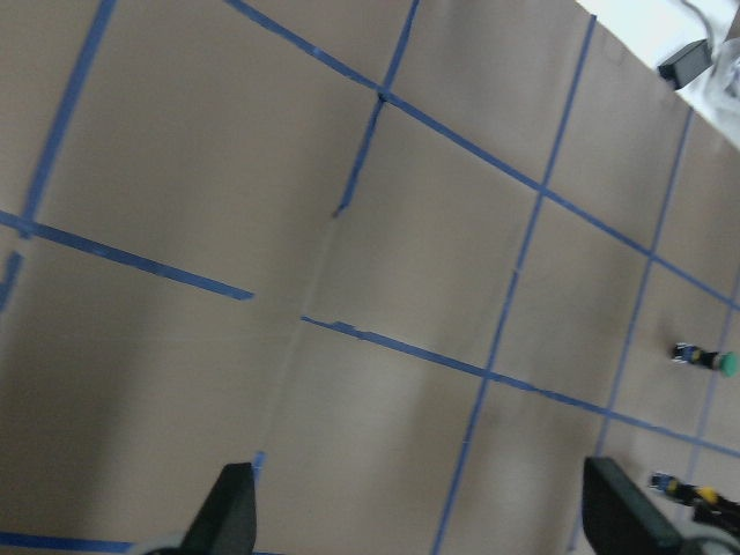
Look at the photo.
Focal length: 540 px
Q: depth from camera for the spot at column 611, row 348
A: Its depth is about 752 millimeters.
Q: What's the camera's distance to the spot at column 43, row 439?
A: 430 millimeters from the camera.
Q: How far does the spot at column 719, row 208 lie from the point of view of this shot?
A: It's roughly 844 millimeters from the lens.
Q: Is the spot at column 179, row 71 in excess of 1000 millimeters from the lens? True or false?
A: false
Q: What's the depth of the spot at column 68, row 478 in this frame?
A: Roughly 441 millimeters from the viewpoint.
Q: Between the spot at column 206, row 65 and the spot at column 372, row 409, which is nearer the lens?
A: the spot at column 206, row 65
